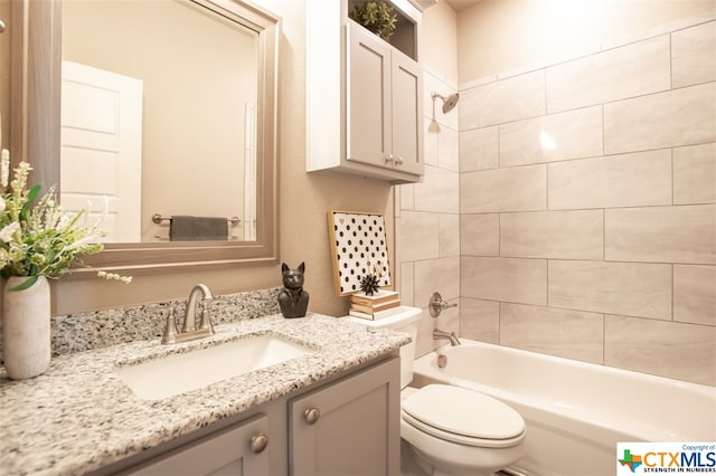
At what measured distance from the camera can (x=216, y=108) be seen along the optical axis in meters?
1.25

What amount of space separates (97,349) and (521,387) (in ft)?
7.48

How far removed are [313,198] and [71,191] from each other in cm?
85

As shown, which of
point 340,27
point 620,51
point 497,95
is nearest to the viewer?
point 340,27

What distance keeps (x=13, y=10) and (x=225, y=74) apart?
552 millimetres

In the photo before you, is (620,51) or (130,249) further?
(620,51)

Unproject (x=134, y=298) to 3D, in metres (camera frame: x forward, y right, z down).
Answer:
(1.06, -0.67, 0.18)

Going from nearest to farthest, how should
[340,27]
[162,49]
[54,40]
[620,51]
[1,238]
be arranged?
[1,238] < [54,40] < [162,49] < [340,27] < [620,51]

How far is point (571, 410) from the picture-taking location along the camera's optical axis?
1.63m

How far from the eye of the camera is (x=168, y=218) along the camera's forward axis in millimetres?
1133

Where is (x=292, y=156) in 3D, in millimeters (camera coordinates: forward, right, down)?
(1484, -274, -340)

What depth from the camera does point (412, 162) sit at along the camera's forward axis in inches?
68.6

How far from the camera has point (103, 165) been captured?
3.30 ft

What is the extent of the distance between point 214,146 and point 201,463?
98 cm

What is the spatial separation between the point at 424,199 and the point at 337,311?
3.36 ft

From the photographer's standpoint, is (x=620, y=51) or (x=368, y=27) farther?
(x=620, y=51)

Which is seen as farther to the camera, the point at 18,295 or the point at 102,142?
the point at 102,142

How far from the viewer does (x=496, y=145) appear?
2.47 m

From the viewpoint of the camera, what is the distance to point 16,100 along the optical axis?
86 cm

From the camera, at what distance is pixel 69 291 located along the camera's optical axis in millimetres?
944

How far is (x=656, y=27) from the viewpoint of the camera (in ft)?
6.30

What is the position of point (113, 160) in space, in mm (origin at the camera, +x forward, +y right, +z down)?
(1021, -705, -224)

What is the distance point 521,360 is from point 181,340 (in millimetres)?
2077
